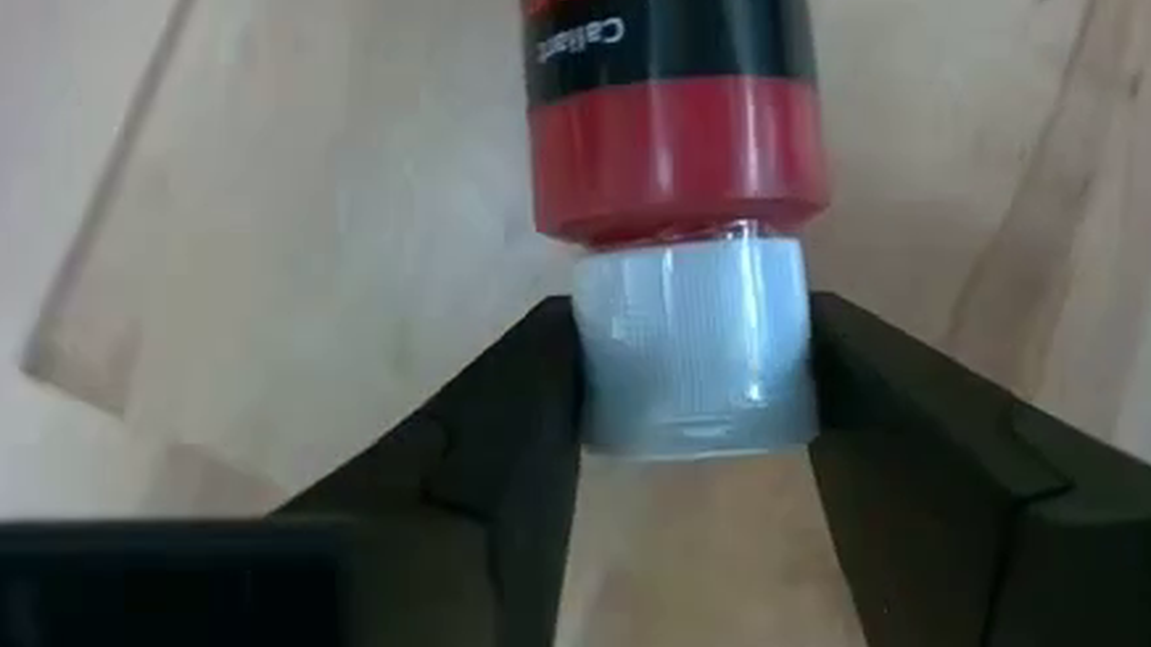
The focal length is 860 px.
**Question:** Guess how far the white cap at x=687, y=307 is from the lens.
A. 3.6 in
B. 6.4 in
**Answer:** A.

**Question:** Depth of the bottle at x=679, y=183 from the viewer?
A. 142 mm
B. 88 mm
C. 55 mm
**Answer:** B.

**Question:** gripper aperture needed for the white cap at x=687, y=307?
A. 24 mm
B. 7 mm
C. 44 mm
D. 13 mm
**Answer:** A.

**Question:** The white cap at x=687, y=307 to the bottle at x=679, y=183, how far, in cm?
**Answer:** 1.3 cm

